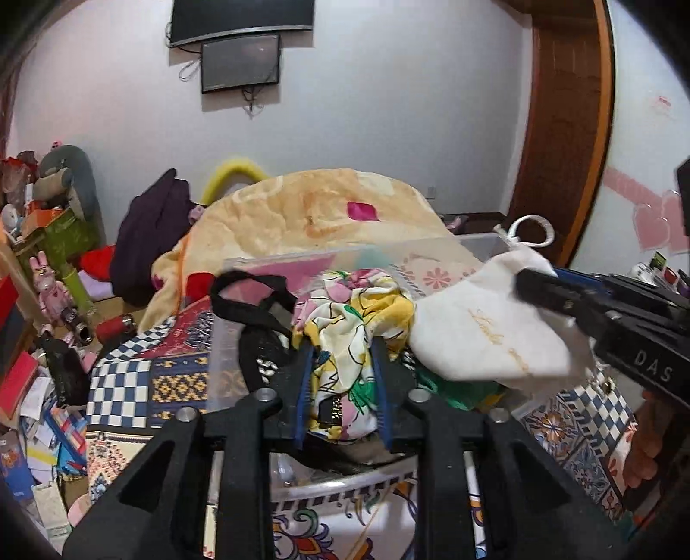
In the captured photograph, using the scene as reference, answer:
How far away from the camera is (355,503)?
0.399ft

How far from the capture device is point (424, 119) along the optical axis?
141.7 cm

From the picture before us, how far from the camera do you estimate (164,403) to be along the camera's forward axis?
163mm

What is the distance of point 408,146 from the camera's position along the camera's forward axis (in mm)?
1508

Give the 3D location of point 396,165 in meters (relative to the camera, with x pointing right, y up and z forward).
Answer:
(0.324, 0.722, 1.565)

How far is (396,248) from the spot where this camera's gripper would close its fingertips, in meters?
0.112

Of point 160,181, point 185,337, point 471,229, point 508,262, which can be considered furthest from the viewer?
point 471,229

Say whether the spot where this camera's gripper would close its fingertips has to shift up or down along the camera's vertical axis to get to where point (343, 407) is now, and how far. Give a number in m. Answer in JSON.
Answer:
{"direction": "down", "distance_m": 0.018}

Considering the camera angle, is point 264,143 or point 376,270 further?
point 264,143

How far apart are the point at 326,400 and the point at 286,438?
0.036 m

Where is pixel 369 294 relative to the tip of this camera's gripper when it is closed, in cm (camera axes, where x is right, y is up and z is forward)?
(1.2, 2.7, 0.3)

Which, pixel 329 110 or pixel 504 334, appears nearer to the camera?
pixel 504 334

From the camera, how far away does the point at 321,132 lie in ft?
4.281

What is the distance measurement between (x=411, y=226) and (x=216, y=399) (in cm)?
65.6

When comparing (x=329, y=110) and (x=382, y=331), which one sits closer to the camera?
(x=382, y=331)

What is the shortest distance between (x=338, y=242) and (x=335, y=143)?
1.059 m

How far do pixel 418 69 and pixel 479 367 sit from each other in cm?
173.7

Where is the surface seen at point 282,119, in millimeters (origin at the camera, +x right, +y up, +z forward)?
(-334, 838, 1197)

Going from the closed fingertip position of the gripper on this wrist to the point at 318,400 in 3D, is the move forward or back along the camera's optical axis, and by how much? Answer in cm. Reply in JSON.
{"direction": "back", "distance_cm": 3.1}

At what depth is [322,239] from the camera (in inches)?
23.64

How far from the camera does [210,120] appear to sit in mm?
1060

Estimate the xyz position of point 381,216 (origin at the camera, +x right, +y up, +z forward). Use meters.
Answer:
(0.100, 0.170, 0.707)

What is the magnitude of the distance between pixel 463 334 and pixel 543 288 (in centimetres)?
5.2

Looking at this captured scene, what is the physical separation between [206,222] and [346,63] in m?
1.169

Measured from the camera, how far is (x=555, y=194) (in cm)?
148.5

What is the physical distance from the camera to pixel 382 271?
0.145 metres

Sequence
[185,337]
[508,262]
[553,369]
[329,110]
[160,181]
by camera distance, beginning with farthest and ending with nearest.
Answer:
[329,110] → [160,181] → [185,337] → [508,262] → [553,369]
